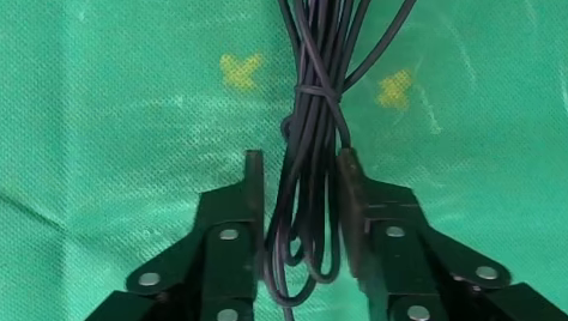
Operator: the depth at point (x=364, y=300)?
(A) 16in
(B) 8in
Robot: B
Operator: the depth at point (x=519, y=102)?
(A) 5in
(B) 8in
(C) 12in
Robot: B
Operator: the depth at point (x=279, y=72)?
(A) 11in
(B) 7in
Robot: B
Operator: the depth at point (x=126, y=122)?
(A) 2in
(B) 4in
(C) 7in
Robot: C
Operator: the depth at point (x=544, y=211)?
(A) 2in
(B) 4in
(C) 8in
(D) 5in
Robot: C
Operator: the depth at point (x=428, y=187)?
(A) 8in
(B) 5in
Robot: A
